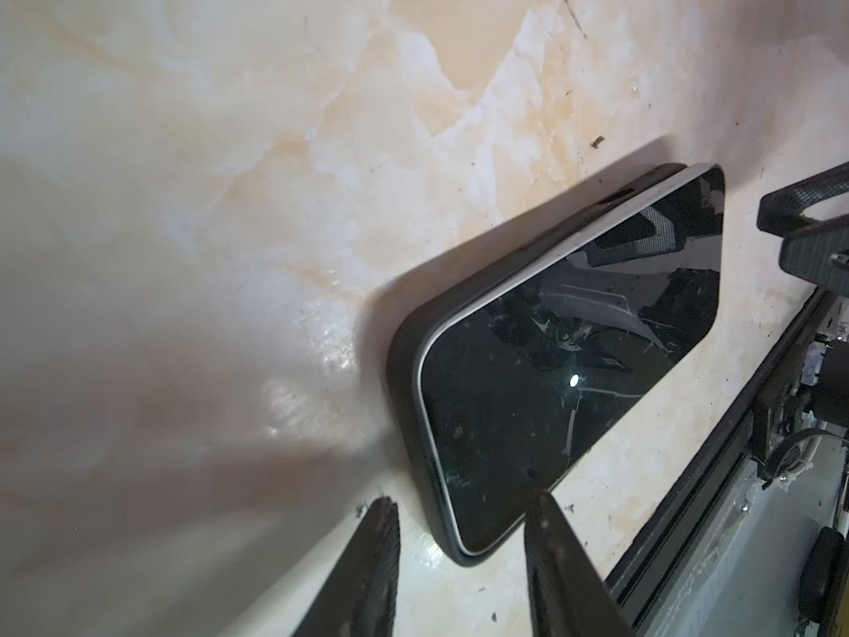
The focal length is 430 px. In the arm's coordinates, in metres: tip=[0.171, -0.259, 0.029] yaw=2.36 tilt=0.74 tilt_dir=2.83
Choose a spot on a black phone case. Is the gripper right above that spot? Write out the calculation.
Black phone case: at (403, 341)
Spot straight below the gripper: (426, 502)
Offset right in the image ≈ -0.003 m
Offset up in the image ≈ 0.037 m
Image right, in the arm's axes = (cos(yaw), sin(yaw)) = (cos(2.36), sin(2.36)) = (-0.710, 0.704)
Image up, in the arm's axes = (-sin(yaw), cos(yaw)) = (-0.704, -0.710)
Move = offset right × image right + offset up × image up = -0.003 × (-0.710, 0.704) + 0.037 × (-0.704, -0.710) = (-0.024, -0.028) m
Goal = tip + move = (0.171, -0.259) + (-0.024, -0.028) = (0.147, -0.287) m
Length of the move = √((-0.024)² + (-0.028)²) = 0.037 m
Lined up (within 0.02 m)? 0.037 ≥ 0.02, so no
